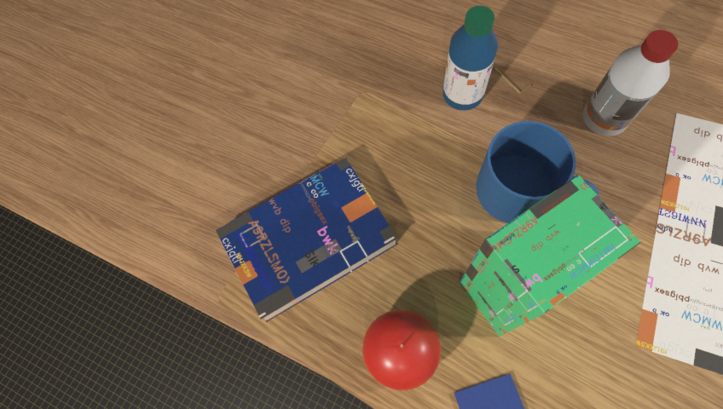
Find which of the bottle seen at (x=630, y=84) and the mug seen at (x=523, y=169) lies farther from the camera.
mug
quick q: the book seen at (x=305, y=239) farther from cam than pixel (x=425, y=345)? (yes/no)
Yes
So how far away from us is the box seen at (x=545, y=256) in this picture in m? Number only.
0.404
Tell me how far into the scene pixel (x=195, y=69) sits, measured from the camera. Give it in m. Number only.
0.708
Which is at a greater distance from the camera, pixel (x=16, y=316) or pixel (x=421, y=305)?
pixel (x=16, y=316)
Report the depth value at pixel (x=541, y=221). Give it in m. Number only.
0.414
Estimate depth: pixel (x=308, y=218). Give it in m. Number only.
0.594
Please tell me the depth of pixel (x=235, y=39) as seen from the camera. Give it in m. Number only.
0.720
